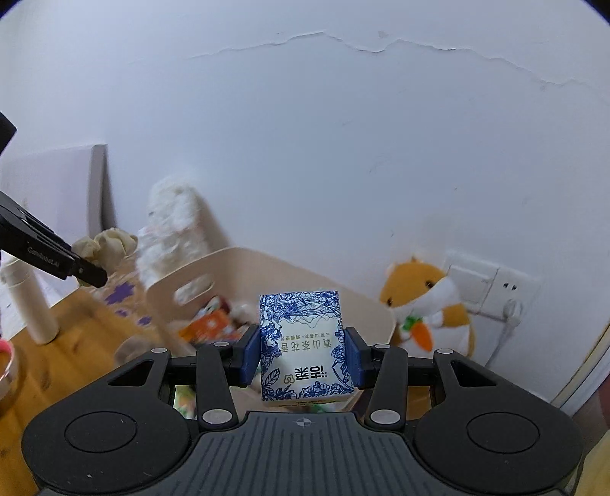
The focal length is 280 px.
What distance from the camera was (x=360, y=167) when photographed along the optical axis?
0.375 metres

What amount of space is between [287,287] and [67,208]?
707 mm

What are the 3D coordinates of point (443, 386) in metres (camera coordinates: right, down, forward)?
(0.039, 0.033, 0.067)

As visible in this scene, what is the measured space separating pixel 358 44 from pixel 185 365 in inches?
15.97

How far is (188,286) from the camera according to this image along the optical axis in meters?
0.411

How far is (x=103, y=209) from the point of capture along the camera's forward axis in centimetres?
66.7

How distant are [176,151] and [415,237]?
45.5 cm

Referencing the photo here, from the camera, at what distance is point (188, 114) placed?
1.425 ft

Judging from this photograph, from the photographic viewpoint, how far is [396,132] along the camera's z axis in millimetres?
333

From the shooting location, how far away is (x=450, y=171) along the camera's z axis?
326mm

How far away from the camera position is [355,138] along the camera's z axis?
35.9 cm

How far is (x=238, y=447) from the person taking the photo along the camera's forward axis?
1.89 inches

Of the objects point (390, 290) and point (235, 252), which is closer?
point (390, 290)

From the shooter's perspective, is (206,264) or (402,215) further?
(206,264)

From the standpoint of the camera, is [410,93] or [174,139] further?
[174,139]

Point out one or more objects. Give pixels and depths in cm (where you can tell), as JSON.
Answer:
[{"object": "wooden desk", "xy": [57, 382]}, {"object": "beige bin", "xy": [267, 263], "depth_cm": 44.2}, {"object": "blue-and-white tissue pack", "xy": [303, 343], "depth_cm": 11.9}, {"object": "socket", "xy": [492, 290], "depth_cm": 36.4}, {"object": "orange hamster plush", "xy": [427, 305], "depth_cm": 33.5}, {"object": "cream bottle", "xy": [34, 305]}]

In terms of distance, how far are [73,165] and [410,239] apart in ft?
2.737

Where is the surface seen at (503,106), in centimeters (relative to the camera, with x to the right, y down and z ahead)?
(25.9, -20.8, 25.4)
